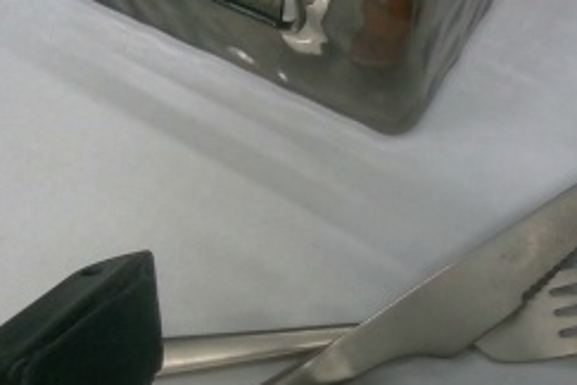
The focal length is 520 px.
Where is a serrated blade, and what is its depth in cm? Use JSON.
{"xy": [435, 322], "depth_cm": 13.8}
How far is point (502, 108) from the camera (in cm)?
17.1
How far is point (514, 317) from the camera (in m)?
0.142
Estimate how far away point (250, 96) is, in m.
0.175
